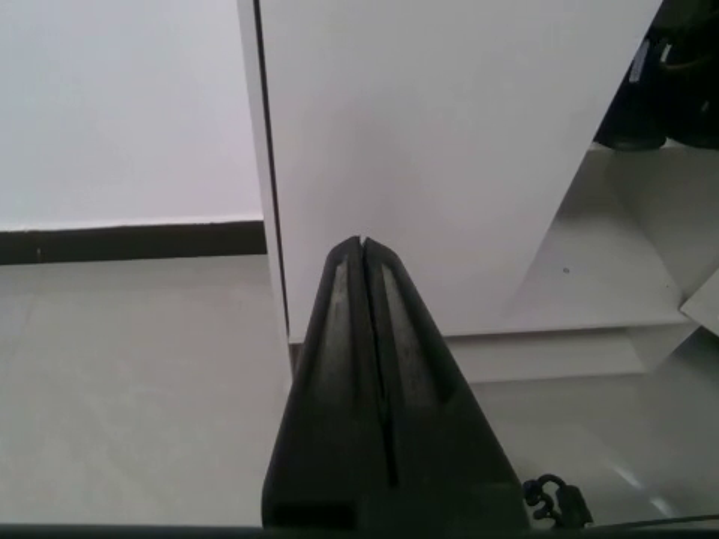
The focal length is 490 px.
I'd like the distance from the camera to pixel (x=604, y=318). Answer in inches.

21.5

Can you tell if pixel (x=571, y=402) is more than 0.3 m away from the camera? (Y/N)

Y

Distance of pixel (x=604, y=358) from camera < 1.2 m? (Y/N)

Y

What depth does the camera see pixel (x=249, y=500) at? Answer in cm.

52.3

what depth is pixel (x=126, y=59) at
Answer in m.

0.507

